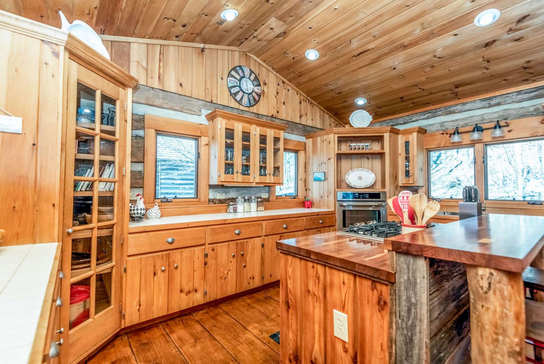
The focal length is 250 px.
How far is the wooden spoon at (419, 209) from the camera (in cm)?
129.3
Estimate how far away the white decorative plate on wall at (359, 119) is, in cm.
420.7
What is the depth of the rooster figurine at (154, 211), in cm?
259.6
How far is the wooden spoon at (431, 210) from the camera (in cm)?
126.9
